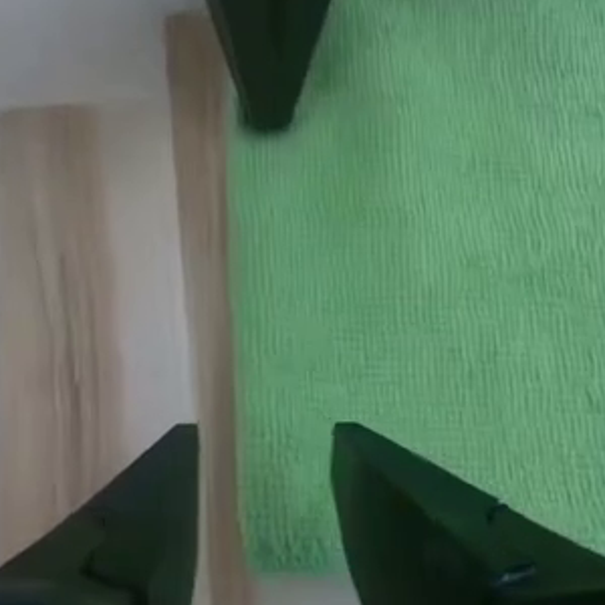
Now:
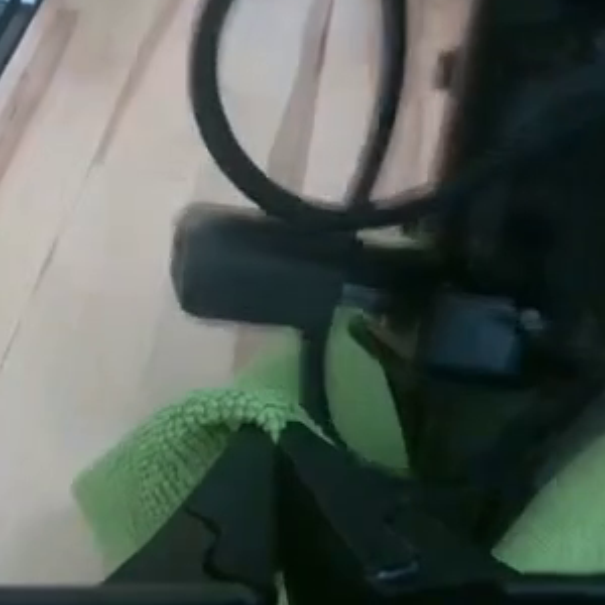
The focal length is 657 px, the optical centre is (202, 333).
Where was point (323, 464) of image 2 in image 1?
on the gripper
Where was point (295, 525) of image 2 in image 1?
on the gripper
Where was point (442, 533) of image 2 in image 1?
on the gripper
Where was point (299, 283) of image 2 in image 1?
out of view
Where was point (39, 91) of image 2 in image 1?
out of view
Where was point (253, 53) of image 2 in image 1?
out of view
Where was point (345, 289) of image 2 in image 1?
out of view
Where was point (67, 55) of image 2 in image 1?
out of view
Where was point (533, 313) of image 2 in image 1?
out of view
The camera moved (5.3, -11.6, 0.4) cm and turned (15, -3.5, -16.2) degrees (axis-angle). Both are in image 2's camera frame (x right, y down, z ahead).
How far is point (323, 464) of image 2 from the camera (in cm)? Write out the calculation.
Same point in image 1: it moves with the camera, so can't triangulate
Depth ≈ 8.6 cm
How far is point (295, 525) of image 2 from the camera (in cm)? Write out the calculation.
Same point in image 1: it moves with the camera, so can't triangulate
Depth ≈ 8.2 cm
